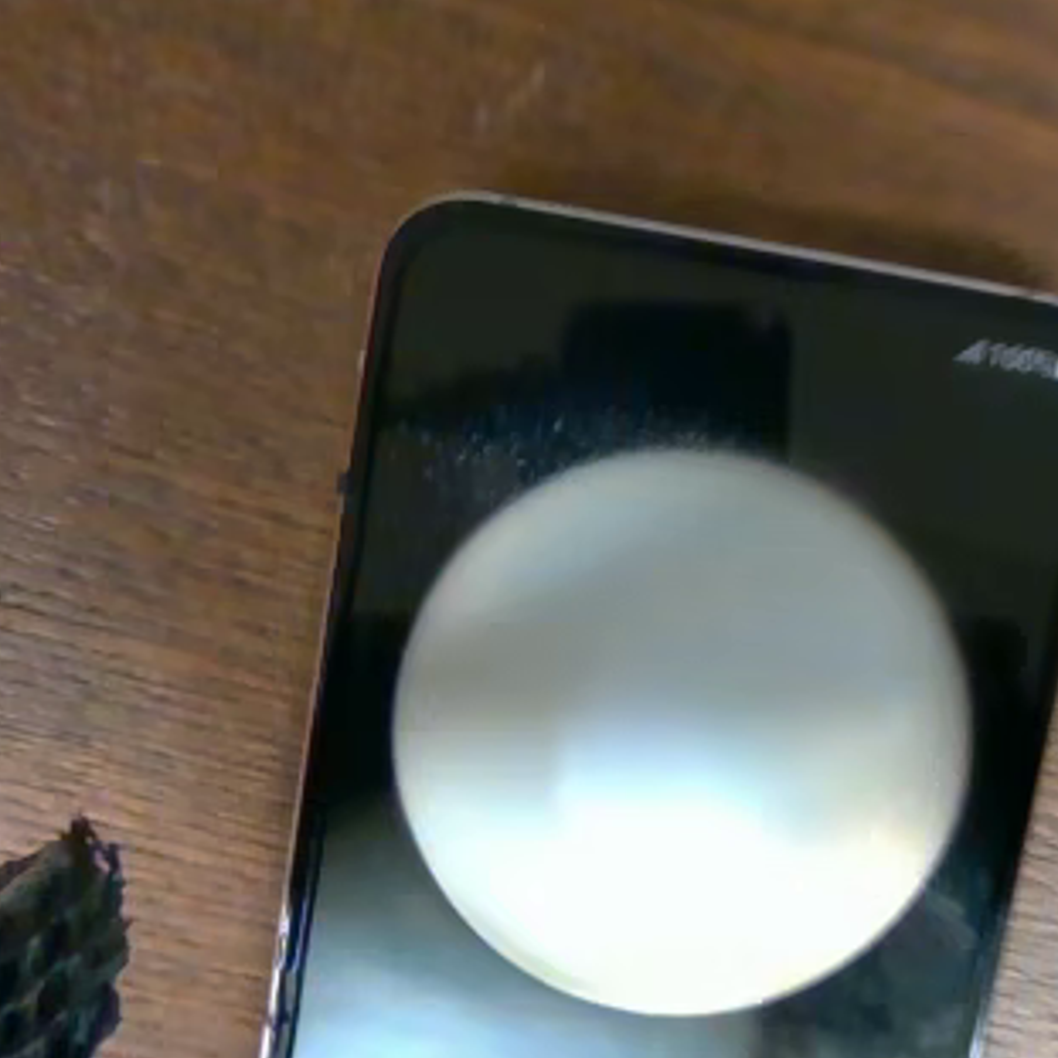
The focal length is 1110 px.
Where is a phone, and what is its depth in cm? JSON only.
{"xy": [597, 338], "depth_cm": 10.7}
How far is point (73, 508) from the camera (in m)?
0.11
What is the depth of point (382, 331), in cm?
10.7
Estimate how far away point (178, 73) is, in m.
0.11
